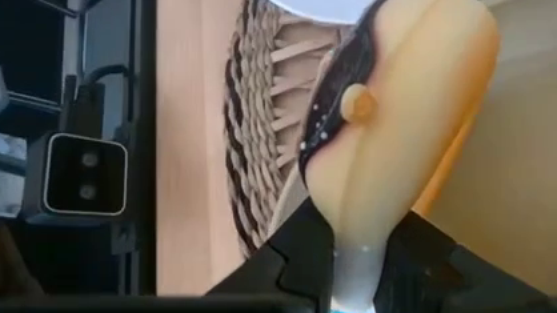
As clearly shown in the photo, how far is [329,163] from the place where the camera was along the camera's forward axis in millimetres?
78

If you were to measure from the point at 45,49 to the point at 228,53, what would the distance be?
5.565 feet

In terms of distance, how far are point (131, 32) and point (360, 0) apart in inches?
7.23

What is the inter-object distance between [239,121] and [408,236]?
15.1 cm

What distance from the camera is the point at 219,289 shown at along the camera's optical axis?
2.53 inches

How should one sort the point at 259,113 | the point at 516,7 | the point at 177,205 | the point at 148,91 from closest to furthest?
1. the point at 516,7
2. the point at 259,113
3. the point at 177,205
4. the point at 148,91

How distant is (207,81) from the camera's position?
0.24 m

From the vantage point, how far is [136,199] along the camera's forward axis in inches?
10.04

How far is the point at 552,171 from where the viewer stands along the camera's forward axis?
0.12m

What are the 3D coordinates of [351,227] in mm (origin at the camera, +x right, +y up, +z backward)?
(13, -13, -80)

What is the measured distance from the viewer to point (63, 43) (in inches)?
67.50

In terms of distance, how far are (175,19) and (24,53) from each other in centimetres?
161.6

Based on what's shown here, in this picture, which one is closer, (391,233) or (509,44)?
(391,233)

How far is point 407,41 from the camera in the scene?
7.4cm

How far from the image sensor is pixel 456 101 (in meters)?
0.07

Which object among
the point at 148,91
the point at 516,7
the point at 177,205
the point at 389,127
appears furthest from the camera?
the point at 148,91

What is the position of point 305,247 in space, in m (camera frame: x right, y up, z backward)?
(0.005, -0.015, -0.074)

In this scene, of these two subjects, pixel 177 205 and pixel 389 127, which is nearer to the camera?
pixel 389 127

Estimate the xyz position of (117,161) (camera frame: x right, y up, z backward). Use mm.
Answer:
(-91, -3, -256)

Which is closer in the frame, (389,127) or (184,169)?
(389,127)

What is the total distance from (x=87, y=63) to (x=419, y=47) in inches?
11.51

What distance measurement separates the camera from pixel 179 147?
25.0cm

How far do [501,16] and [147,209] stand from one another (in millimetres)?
209
